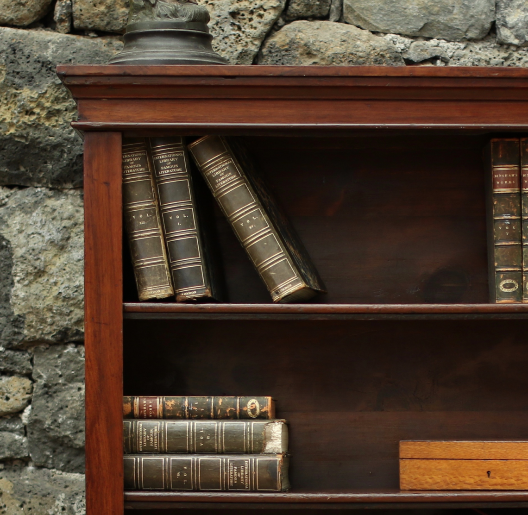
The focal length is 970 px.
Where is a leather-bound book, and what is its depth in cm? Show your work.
Location: (205, 437)
Endpoints: (123, 436), (286, 437)
Size in the image = sqrt((286 - 123)^2 + (437 - 436)^2) = 163 px
True size: about 22.1 cm
Distance = focal length * true size / size in the image = 970 * 22.1 / 163 = 131.5 cm
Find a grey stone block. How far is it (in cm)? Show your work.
Location: (327, 45)
Endpoints: (264, 44), (397, 49)
Size in the image = sqrt((397 - 264)^2 + (49 - 44)^2) = 133 px
True size: about 20.8 cm
Distance = focal length * true size / size in the image = 970 * 20.8 / 133 = 151.7 cm
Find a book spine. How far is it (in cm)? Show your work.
Location: (206, 473)
Endpoints: (124, 472), (287, 473)
Size in the image = sqrt((287 - 124)^2 + (473 - 472)^2) = 163 px
True size: about 21.7 cm
Distance = focal length * true size / size in the image = 970 * 21.7 / 163 = 129.1 cm
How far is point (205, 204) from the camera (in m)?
1.446
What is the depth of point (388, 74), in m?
1.244
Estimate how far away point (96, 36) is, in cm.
151.2
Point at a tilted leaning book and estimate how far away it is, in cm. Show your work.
Location: (256, 220)
Endpoints: (204, 137), (307, 299)
Size in the image = sqrt((307 - 204)^2 + (299 - 137)^2) = 192 px
True size: about 26.1 cm
Distance = focal length * true size / size in the image = 970 * 26.1 / 192 = 131.9 cm
